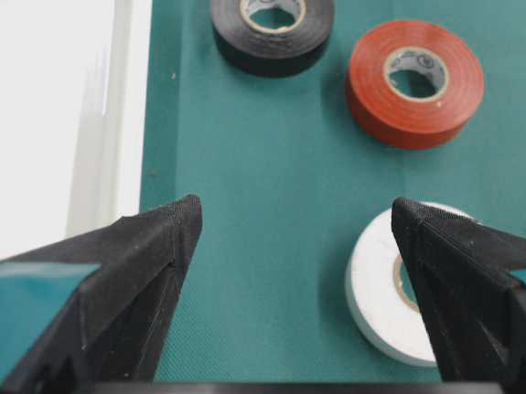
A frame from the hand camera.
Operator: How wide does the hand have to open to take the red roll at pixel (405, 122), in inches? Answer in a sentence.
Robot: Side to side, the width of the red roll at pixel (405, 122) is about 2.9 inches.
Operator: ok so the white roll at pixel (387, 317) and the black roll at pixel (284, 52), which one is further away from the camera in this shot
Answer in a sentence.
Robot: For the white roll at pixel (387, 317) versus the black roll at pixel (284, 52), the deeper object is the black roll.
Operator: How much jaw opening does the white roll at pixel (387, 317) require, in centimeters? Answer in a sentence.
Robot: The true width of the white roll at pixel (387, 317) is 2.5 centimeters.
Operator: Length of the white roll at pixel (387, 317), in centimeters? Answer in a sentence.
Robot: The true length of the white roll at pixel (387, 317), not its pixel size, is 6.1 centimeters.
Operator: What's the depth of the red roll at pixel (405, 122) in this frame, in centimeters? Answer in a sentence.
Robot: The red roll at pixel (405, 122) sits 30.4 centimeters from the camera.
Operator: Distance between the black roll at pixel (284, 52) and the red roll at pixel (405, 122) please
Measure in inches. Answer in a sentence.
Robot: The segment joining the black roll at pixel (284, 52) and the red roll at pixel (405, 122) has a length of 3.0 inches.
